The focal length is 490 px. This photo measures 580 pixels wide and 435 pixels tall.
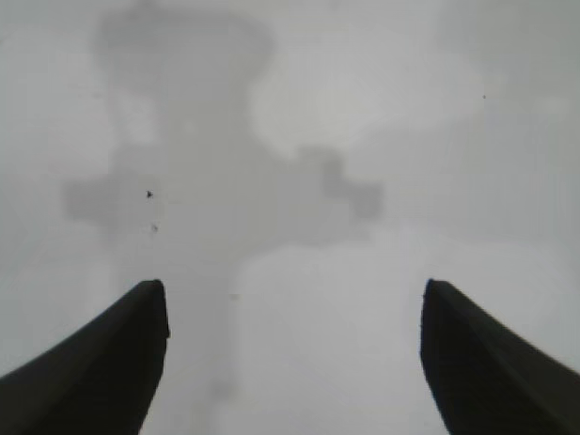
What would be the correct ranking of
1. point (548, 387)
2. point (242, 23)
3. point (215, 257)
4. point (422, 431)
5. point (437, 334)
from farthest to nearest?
1. point (422, 431)
2. point (215, 257)
3. point (242, 23)
4. point (437, 334)
5. point (548, 387)

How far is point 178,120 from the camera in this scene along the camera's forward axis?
25.6cm

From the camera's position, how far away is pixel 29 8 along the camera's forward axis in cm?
23.7

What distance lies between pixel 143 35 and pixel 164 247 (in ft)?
0.371

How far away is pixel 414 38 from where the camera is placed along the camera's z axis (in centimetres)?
24.8

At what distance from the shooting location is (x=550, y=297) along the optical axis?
29.2 cm

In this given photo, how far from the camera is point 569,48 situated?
9.91 inches

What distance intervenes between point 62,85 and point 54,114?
1.6 centimetres

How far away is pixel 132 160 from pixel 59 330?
4.38 inches

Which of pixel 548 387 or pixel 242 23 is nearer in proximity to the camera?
pixel 548 387

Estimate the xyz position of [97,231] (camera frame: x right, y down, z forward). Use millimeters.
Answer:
(-107, 8, 272)

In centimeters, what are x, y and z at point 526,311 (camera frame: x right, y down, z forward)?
(14.2, 5.6, 29.4)

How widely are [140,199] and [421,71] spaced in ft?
0.542

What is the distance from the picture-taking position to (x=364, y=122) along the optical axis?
25.9cm

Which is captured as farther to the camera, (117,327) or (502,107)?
(502,107)

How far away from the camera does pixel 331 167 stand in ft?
0.872

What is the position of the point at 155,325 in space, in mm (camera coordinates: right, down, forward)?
(-31, 25, 114)

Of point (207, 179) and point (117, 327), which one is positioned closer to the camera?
point (117, 327)

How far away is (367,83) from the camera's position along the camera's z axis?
253 mm

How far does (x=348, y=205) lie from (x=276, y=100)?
7.0 cm

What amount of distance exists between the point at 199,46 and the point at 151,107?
0.040m

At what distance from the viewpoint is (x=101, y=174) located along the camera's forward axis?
0.861ft

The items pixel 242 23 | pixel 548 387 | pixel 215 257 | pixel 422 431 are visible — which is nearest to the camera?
pixel 548 387
